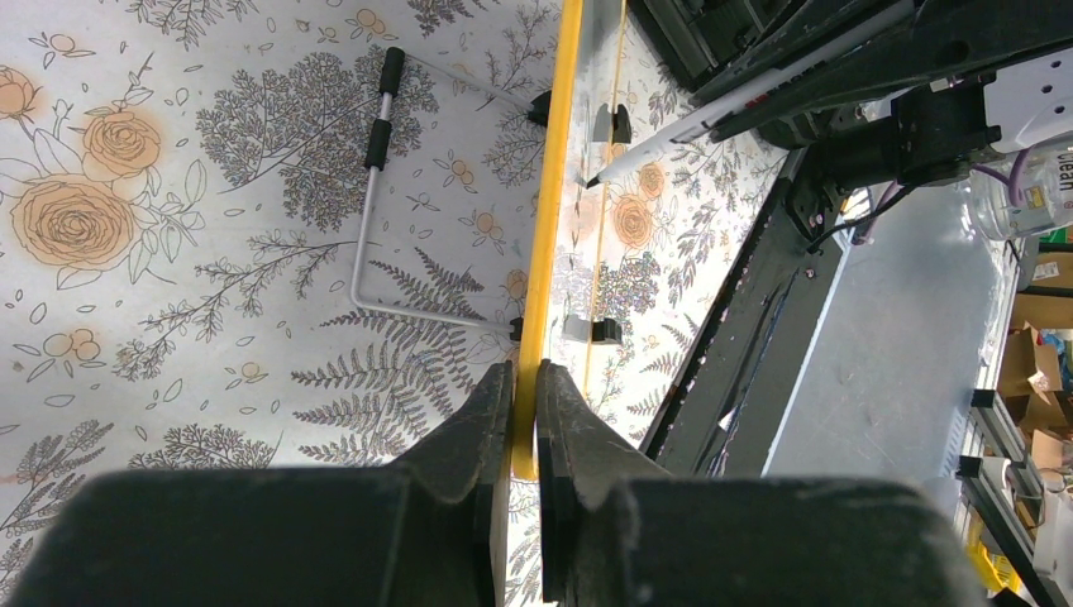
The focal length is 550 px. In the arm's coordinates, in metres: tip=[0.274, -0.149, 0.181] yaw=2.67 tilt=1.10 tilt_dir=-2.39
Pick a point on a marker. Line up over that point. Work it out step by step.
Marker: pixel (754, 91)
Spot straight below the gripper: (358, 376)
Error right in the picture ≈ 0.086 m
Error up in the picture ≈ 0.104 m
Picture right, in the arm's axes = (cos(yaw), sin(yaw)) = (cos(2.67), sin(2.67)) = (-0.891, 0.454)
Picture up, in the arm's axes = (-sin(yaw), cos(yaw)) = (-0.454, -0.891)
Move = error right × picture right + error up × picture up = 0.086 × (-0.891, 0.454) + 0.104 × (-0.454, -0.891) = (-0.124, -0.054) m
Goal = tip + move = (0.274, -0.149) + (-0.124, -0.054) = (0.150, -0.203) m
Length of the move = √((-0.124)² + (-0.054)²) = 0.135 m
Already lined up (within 0.02 m)? 0.135 ≥ 0.02, so no
